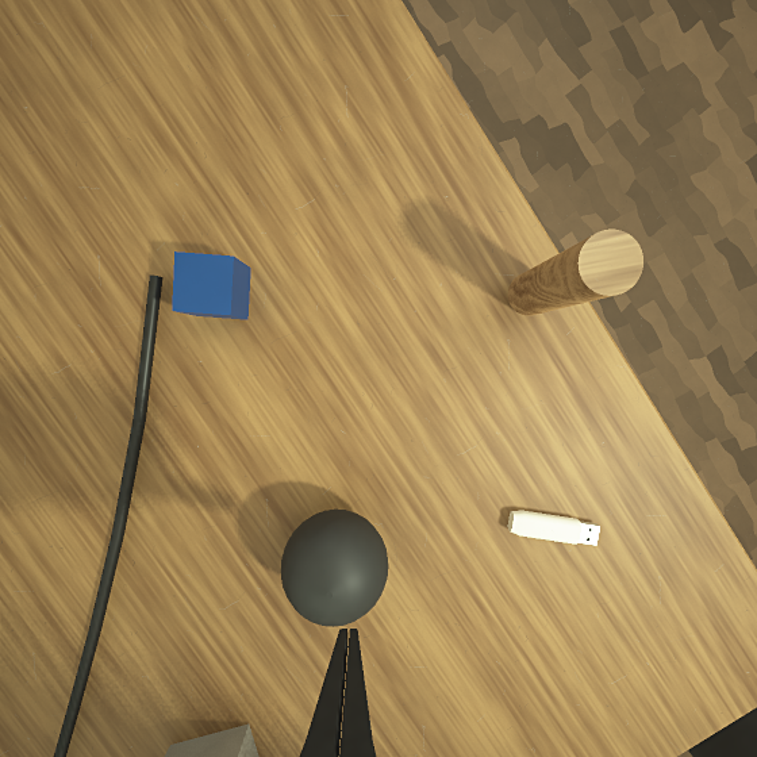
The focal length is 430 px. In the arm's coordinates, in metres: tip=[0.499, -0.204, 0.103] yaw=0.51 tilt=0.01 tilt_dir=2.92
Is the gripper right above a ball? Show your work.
Ball: at (334, 568)
Spot straight below the gripper: (353, 589)
Gap right in the picture ≈ -0.009 m
Gap up in the picture ≈ 0.011 m
Picture right, in the arm's axes = (cos(yaw), sin(yaw)) = (cos(0.51), sin(0.51)) = (0.873, 0.488)
Picture up, in the arm's axes = (-sin(yaw), cos(yaw)) = (-0.488, 0.873)
Move = gap right * picture right + gap up * picture up = -0.009 * (0.873, 0.488) + 0.011 * (-0.488, 0.873) = (-0.013, 0.005) m
New position = tip + move = (0.499, -0.204) + (-0.013, 0.005) = (0.486, -0.199) m
Length of the move = sqrt((-0.013)^2 + 0.005^2) = 0.014 m
Lined up (within 0.02 m)? 0.014 < 0.02, so yes
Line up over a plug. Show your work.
Plug: at (553, 527)
Spot straight below the gripper: (353, 589)
Gap right in the picture ≈ 0.113 m
Gap up in the picture ≈ 0.009 m
Picture right, in the arm's axes = (cos(yaw), sin(yaw)) = (cos(0.51), sin(0.51)) = (0.873, 0.488)
Picture up, in the arm's axes = (-sin(yaw), cos(yaw)) = (-0.488, 0.873)
Move = gap right * picture right + gap up * picture up = 0.113 * (0.873, 0.488) + 0.009 * (-0.488, 0.873) = (0.094, 0.063) m
New position = tip + move = (0.499, -0.204) + (0.094, 0.063) = (0.593, -0.141) m
Length of the move = sqrt(0.094^2 + 0.063^2) = 0.113 m
Lined up before moving (within 0.02 m)? 0.113 >= 0.02, so no
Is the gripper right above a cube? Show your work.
Cube: at (211, 285)
Spot straight below the gripper: (353, 589)
Gap right in the picture ≈ -0.072 m
Gap up in the picture ≈ 0.147 m
Picture right, in the arm's axes = (cos(yaw), sin(yaw)) = (cos(0.51), sin(0.51)) = (0.873, 0.488)
Picture up, in the arm's axes = (-sin(yaw), cos(yaw)) = (-0.488, 0.873)
Move = gap right * picture right + gap up * picture up = -0.072 * (0.873, 0.488) + 0.147 * (-0.488, 0.873) = (-0.135, 0.093) m
New position = tip + move = (0.499, -0.204) + (-0.135, 0.093) = (0.364, -0.111) m
Length of the move = sqrt((-0.135)^2 + 0.093^2) = 0.164 m
Lined up (within 0.02 m)? 0.164 >= 0.02, so no
